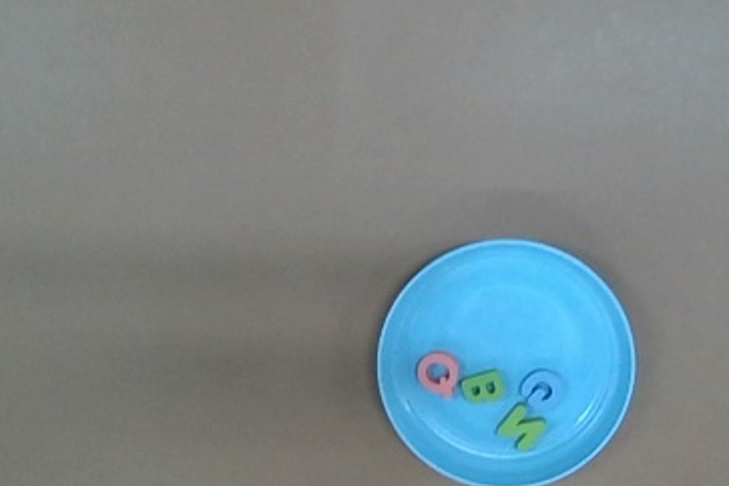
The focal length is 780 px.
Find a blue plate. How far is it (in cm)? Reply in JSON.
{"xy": [507, 342], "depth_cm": 61.5}
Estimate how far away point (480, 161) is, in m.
0.601
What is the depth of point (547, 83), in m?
0.593
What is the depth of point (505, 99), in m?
0.595
